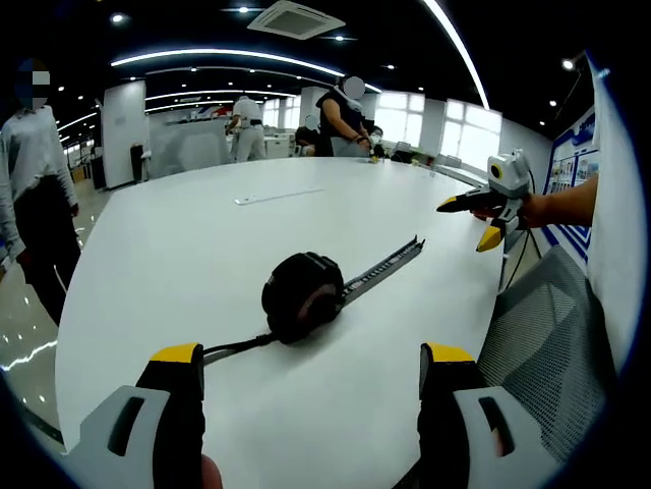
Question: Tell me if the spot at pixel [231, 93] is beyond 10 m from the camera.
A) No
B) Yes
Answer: A

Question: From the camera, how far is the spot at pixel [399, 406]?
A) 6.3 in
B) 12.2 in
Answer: A

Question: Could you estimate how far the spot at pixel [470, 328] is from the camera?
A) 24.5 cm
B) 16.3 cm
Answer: A

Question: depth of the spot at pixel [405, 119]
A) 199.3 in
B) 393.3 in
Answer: A

